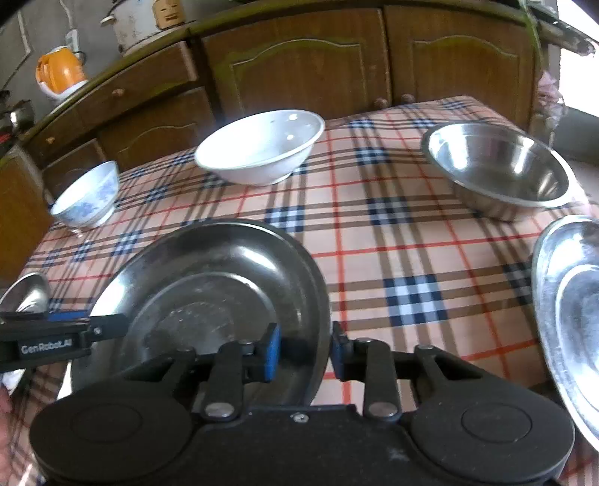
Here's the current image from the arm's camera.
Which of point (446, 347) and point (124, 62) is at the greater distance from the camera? Point (124, 62)
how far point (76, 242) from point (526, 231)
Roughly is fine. Around 57 cm
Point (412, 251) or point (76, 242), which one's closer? Point (412, 251)
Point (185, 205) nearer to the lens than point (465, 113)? Yes
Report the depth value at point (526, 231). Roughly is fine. Around 19 cm
